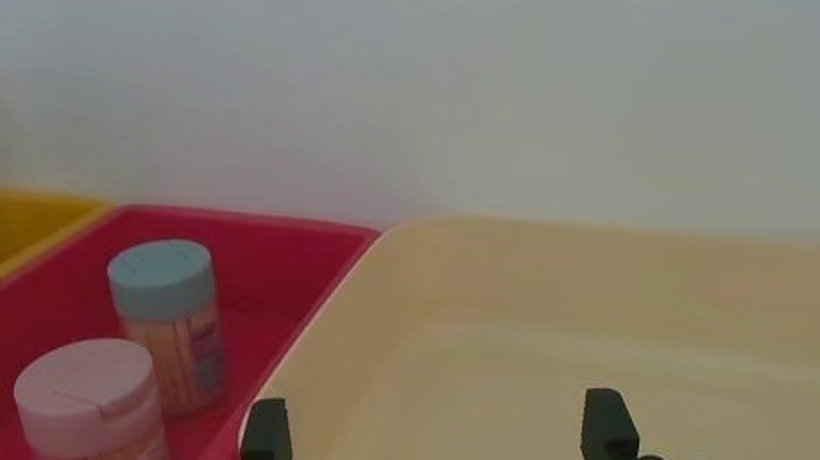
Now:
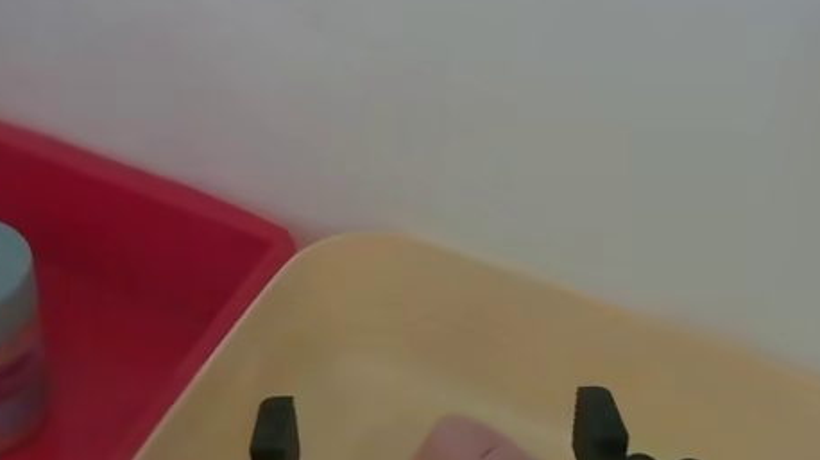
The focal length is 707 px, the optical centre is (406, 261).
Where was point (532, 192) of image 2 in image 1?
[537, 156]
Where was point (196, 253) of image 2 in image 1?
[310, 262]
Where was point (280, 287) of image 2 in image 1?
[374, 254]
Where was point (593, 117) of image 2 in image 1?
[562, 88]
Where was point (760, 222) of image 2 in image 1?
[699, 130]
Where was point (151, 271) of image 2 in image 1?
[279, 287]
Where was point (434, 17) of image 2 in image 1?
[440, 52]
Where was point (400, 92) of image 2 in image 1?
[430, 110]
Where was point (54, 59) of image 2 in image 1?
[192, 157]
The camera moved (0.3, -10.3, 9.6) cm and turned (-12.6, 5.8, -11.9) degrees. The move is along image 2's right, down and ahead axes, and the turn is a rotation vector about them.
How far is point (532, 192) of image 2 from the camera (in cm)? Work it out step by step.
In image 1: (537, 156)
Lens distortion: small
Without the rotation = (537, 156) rotated by (12.6, -5.8, 11.9) degrees = (505, 17)
Disparity in y = 17 - 192 = -175 px
Pixels from centre = 17 - 261 = -244 px
Depth = (focal length × move down - pixels from centre × move ahead) / disparity = (707 × (-10.3) - (-244) × 9.6) / (-175) = (-7282.1 - (-2342.4)) / (-175) = -4939.7 / (-175) = 28.2 cm
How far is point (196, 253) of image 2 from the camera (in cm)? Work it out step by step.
In image 1: (310, 262)
Lens distortion: small
Without the rotation = (310, 262) rotated by (12.6, -5.8, 11.9) degrees = (251, 75)
Disparity in y = 75 - 253 = -178 px
Pixels from centre = 75 - 261 = -186 px
Depth = (focal length × move down - pixels from centre × move ahead) / disparity = (707 × (-10.3) - (-186) × 9.6) / (-178) = (-7282.1 - (-1785.6)) / (-178) = -5496.5 / (-178) = 30.9 cm
